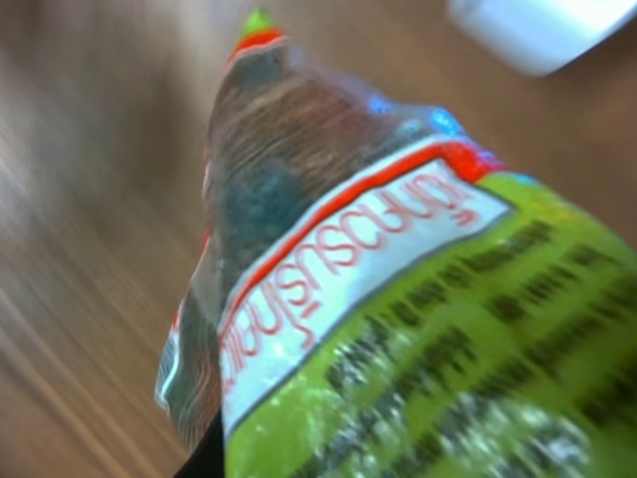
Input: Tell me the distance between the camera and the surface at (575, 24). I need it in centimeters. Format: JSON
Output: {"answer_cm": 26.6}
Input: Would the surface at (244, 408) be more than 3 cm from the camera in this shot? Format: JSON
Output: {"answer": true}
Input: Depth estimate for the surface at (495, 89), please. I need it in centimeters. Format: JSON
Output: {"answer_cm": 31.8}
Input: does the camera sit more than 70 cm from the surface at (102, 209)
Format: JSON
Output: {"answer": false}
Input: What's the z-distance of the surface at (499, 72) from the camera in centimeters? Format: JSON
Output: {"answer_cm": 31.7}
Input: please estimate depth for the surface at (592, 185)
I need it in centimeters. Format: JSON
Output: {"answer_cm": 32.7}
